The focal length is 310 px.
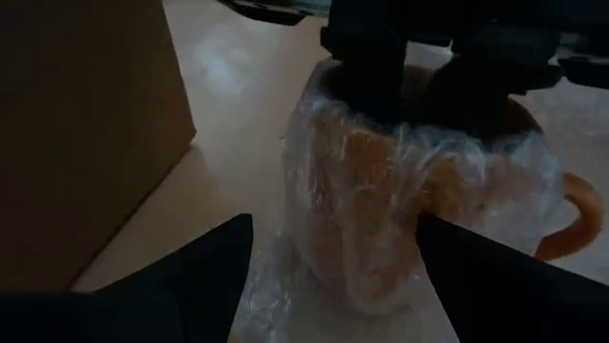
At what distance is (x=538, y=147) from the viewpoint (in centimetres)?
10.7

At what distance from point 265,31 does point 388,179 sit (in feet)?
1.258

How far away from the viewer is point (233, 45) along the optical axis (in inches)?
15.54

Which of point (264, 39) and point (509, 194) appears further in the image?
point (264, 39)

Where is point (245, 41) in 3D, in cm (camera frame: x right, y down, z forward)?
(-8.2, -17.4, 40.3)

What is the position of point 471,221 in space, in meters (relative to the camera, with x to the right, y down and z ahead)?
(0.061, 0.018, 0.114)

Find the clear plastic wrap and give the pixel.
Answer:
(327, 191)

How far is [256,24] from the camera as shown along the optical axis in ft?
1.467

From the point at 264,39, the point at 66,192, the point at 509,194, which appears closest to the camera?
the point at 509,194

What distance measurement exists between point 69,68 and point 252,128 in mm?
152

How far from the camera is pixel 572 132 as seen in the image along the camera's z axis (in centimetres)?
29.3

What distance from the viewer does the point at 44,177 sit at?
140 millimetres

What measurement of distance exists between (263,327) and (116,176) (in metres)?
0.122

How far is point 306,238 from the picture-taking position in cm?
15.1

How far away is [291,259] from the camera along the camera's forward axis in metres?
0.188

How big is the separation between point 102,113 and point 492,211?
0.614 ft

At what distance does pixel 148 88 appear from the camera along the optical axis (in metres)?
0.184

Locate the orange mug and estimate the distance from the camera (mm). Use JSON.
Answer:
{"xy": [418, 206], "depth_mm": 115}

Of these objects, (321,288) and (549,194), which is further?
(321,288)
